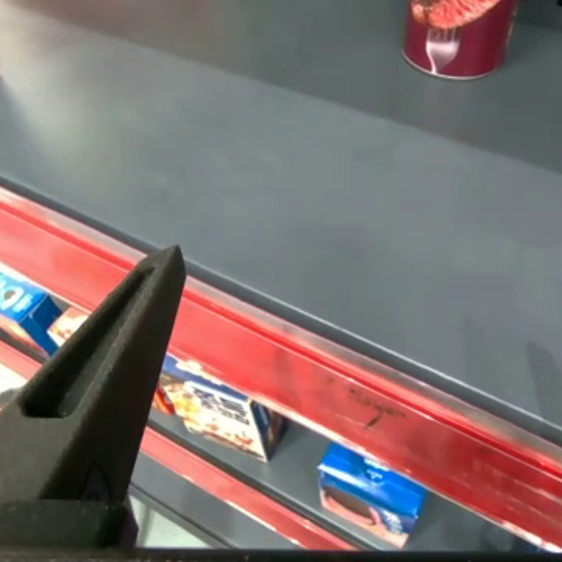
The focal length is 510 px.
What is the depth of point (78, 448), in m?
0.072
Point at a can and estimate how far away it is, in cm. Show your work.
Position in the image: (459, 30)
Endpoints: (405, 39), (508, 39)
Size in the image = 508 - 405 = 103 px
Physical size ~ 6.9 cm
Distance from the camera = focal length * physical size / size in the image = 510 * 6.9 / 103 = 34.2 cm
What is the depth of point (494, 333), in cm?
24.1
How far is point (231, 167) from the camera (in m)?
0.296
